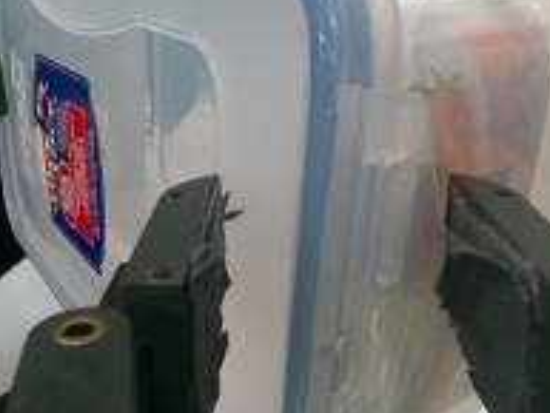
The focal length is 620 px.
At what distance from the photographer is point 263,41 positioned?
0.309 ft

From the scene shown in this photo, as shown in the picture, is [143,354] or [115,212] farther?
[115,212]

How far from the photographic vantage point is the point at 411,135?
3.54 inches

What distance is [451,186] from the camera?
0.099m

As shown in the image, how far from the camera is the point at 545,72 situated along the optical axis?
0.402 feet

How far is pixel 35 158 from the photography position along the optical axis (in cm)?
23.6

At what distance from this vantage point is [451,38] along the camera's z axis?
0.094 m

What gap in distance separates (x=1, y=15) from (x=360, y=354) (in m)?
0.196

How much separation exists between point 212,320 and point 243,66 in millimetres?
42

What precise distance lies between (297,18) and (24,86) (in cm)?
17.1

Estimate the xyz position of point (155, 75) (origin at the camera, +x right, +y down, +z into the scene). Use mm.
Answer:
(-28, -31, 146)

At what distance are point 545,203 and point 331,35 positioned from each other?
29.0 cm

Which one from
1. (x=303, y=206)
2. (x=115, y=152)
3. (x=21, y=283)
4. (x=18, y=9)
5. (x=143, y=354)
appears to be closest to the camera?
(x=143, y=354)

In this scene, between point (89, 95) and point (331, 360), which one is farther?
point (89, 95)

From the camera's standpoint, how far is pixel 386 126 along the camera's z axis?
8.6cm

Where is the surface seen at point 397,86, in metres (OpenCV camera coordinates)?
(0.017, -0.016, 0.085)

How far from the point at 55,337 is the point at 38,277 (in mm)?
489

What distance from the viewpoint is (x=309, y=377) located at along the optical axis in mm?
97

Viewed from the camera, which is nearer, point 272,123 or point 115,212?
point 272,123

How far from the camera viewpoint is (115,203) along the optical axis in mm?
190

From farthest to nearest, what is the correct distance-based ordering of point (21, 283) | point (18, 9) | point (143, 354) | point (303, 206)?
1. point (21, 283)
2. point (18, 9)
3. point (303, 206)
4. point (143, 354)

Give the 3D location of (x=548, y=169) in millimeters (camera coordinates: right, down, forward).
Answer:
(155, -21, 349)

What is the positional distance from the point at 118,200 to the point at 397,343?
107mm
